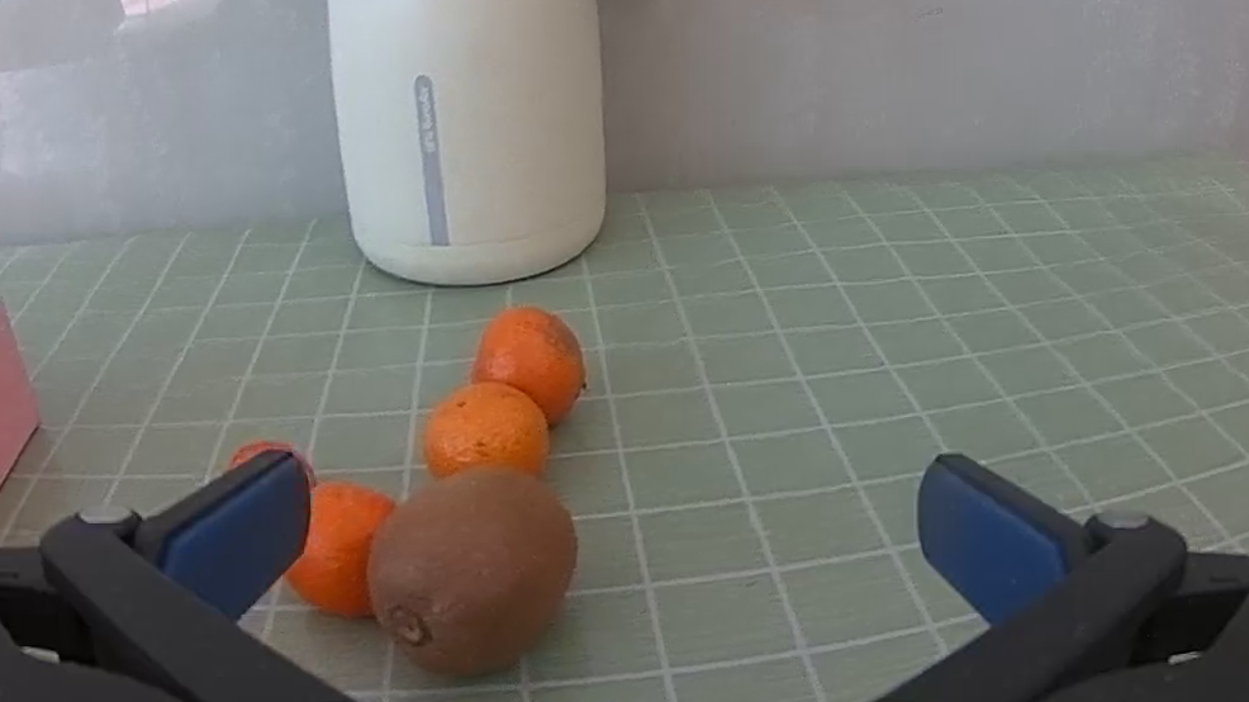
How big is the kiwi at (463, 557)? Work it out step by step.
Physical span ≈ 4.7 cm
Endpoints: (406, 500), (542, 636)
Span in the image = √((542 − 406)² + (636 − 500)²) = 192 px
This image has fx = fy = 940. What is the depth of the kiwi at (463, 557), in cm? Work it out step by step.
Depth = focal length × physical span ÷ span in the image = 940 × 4.7 ÷ 192 = 23.0 cm
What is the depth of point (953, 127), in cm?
56.3
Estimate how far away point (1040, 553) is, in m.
0.093
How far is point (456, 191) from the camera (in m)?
0.411
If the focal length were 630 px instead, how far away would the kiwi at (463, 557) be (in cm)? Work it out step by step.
Depth = focal length × physical span ÷ span in the image = 630 × 4.7 ÷ 192 = 15.4 cm
